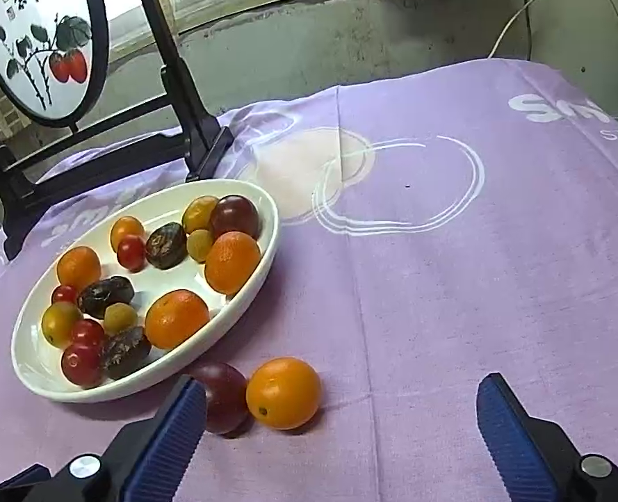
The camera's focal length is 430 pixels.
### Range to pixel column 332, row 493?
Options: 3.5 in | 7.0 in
7.0 in

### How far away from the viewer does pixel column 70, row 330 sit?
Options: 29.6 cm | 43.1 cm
29.6 cm

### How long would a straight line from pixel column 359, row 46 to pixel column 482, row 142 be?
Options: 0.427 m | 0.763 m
0.763 m

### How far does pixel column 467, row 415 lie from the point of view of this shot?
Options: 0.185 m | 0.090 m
0.185 m

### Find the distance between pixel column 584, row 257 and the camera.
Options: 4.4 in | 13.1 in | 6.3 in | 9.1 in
9.1 in

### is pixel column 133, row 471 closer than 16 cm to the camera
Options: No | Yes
Yes

